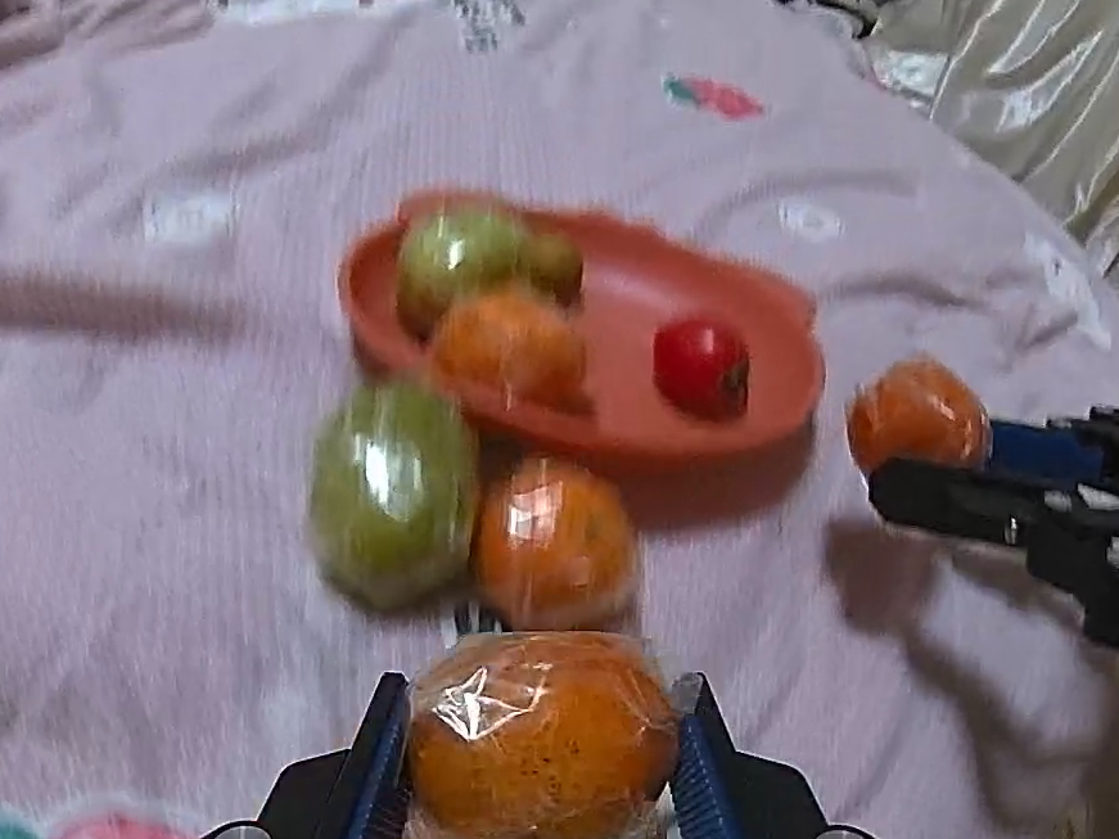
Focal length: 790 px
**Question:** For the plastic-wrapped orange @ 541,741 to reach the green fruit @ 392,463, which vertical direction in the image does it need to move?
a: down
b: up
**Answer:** b: up

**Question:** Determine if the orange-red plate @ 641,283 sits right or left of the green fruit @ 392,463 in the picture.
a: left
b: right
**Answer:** b: right

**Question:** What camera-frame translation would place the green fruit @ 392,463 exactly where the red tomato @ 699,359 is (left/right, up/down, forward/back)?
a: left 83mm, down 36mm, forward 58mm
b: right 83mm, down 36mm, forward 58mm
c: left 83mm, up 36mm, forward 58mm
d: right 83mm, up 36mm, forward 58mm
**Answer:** d: right 83mm, up 36mm, forward 58mm

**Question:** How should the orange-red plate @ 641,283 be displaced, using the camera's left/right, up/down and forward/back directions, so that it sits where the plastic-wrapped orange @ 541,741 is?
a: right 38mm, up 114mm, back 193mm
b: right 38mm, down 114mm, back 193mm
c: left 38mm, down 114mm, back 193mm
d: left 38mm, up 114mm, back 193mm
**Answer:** c: left 38mm, down 114mm, back 193mm

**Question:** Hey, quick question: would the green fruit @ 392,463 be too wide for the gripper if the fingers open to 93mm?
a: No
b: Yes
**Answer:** a: No

